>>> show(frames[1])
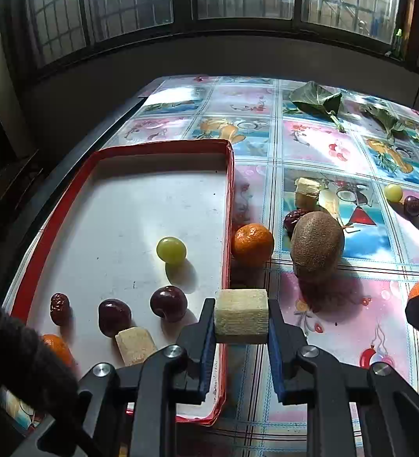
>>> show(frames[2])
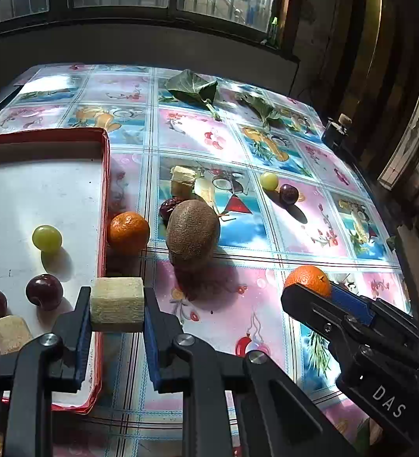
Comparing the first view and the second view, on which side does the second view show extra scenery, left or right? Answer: right
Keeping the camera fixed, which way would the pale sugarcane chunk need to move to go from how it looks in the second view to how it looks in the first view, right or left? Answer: right
